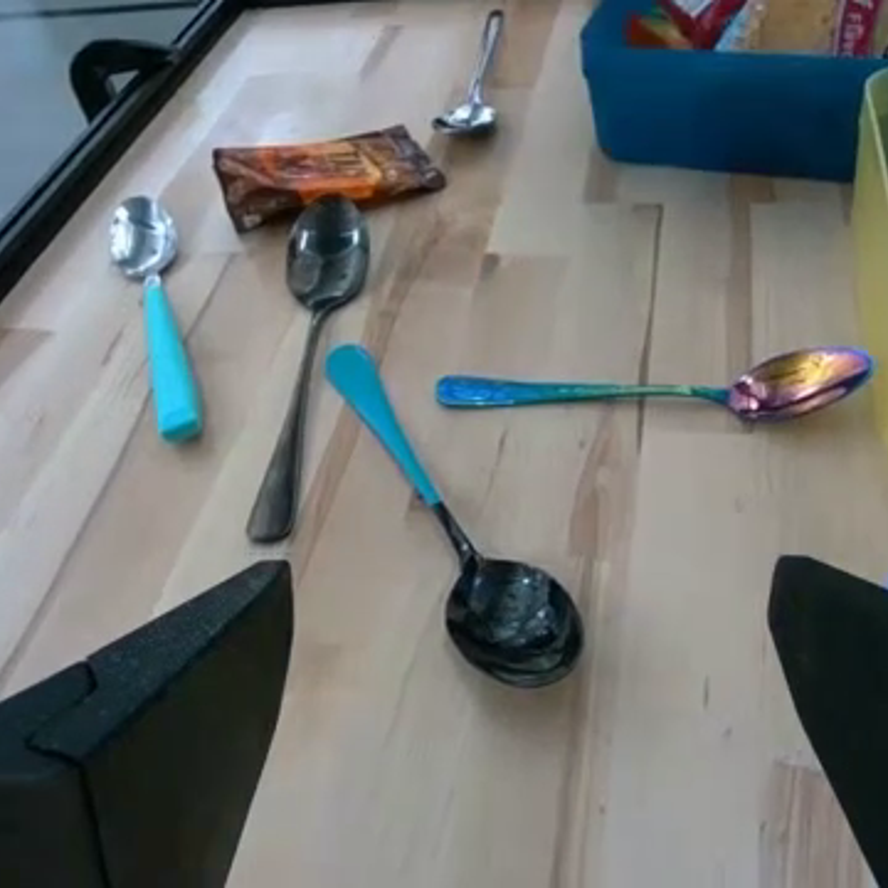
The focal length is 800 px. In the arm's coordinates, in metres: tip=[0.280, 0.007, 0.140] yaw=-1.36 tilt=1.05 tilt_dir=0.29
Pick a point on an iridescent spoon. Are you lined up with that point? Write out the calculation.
Iridescent spoon: at (812, 378)
Spot straight below the gripper: (575, 864)
Error right in the picture: about 0.108 m
Error up in the picture: about 0.165 m
Picture right, in the arm's axes = (cos(yaw), sin(yaw)) = (cos(-1.36), sin(-1.36)) = (0.209, -0.978)
Picture up, in the arm's axes = (-sin(yaw), cos(yaw)) = (0.978, 0.209)
Move = error right * picture right + error up * picture up = 0.108 * (0.209, -0.978) + 0.165 * (0.978, 0.209) = (0.184, -0.071) m
Goal = tip + move = (0.280, 0.007) + (0.184, -0.071) = (0.464, -0.064) m
Length of the move = sqrt(0.184^2 + (-0.071)^2) = 0.197 m
Lined up (within 0.02 m)? 0.197 >= 0.02, so no
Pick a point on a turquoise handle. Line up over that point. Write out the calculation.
Turquoise handle: at (351, 371)
Spot straight below the gripper: (575, 864)
Error right in the picture: about -0.082 m
Error up in the picture: about 0.208 m
Picture right, in the arm's axes = (cos(yaw), sin(yaw)) = (cos(-1.36), sin(-1.36)) = (0.209, -0.978)
Picture up, in the arm's axes = (-sin(yaw), cos(yaw)) = (0.978, 0.209)
Move = error right * picture right + error up * picture up = -0.082 * (0.209, -0.978) + 0.208 * (0.978, 0.209) = (0.186, 0.124) m
Goal = tip + move = (0.280, 0.007) + (0.186, 0.124) = (0.466, 0.131) m
Length of the move = sqrt(0.186^2 + 0.124^2) = 0.224 m
Lined up before the move (within 0.02 m)? 0.224 >= 0.02, so no
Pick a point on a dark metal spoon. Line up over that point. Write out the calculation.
Dark metal spoon: at (331, 245)
Spot straight below the gripper: (575, 864)
Error right in the picture: about -0.094 m
Error up in the picture: about 0.279 m
Picture right, in the arm's axes = (cos(yaw), sin(yaw)) = (cos(-1.36), sin(-1.36)) = (0.209, -0.978)
Picture up, in the arm's axes = (-sin(yaw), cos(yaw)) = (0.978, 0.209)
Move = error right * picture right + error up * picture up = -0.094 * (0.209, -0.978) + 0.279 * (0.978, 0.209) = (0.253, 0.150) m
Goal = tip + move = (0.280, 0.007) + (0.253, 0.150) = (0.533, 0.157) m
Length of the move = sqrt(0.253^2 + 0.150^2) = 0.294 m
Lined up before the move (within 0.02 m)? 0.294 >= 0.02, so no
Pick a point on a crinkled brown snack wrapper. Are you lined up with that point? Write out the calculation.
Crinkled brown snack wrapper: at (373, 168)
Spot straight below the gripper: (575, 864)
Error right in the picture: about -0.083 m
Error up in the picture: about 0.369 m
Picture right, in the arm's axes = (cos(yaw), sin(yaw)) = (cos(-1.36), sin(-1.36)) = (0.209, -0.978)
Picture up, in the arm's axes = (-sin(yaw), cos(yaw)) = (0.978, 0.209)
Move = error right * picture right + error up * picture up = -0.083 * (0.209, -0.978) + 0.369 * (0.978, 0.209) = (0.344, 0.158) m
Goal = tip + move = (0.280, 0.007) + (0.344, 0.158) = (0.624, 0.165) m
Length of the move = sqrt(0.344^2 + 0.158^2) = 0.379 m
Lined up (within 0.02 m)? 0.379 >= 0.02, so no
